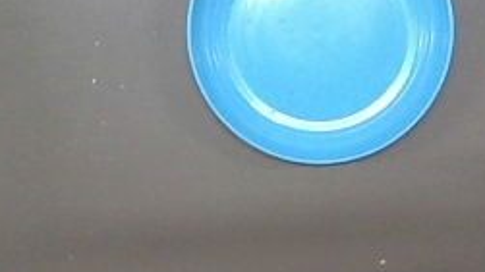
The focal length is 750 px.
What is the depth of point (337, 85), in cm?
57.6
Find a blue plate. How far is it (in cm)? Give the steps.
Position in the image: (321, 26)
Edge pixels: (188, 30), (453, 30)
Size in pixels = 453 − 188 = 265 px
True size ≈ 19.8 cm
Distance from the camera = focal length × true size ÷ size in pixels = 750 × 19.8 ÷ 265 = 56.0 cm
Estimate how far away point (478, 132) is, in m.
0.586
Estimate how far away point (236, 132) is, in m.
0.568
